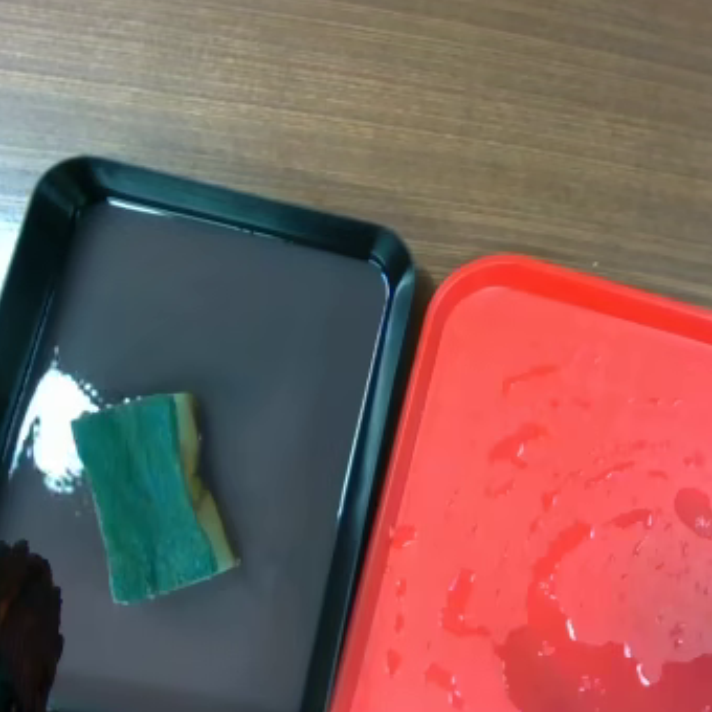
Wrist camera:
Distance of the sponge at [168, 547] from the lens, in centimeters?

about 31.2 cm

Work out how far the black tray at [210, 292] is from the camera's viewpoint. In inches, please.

about 14.0 in

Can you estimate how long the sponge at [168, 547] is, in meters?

about 0.088 m

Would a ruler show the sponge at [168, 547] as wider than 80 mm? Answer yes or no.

no

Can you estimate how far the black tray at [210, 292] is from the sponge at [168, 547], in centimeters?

about 12.9 cm

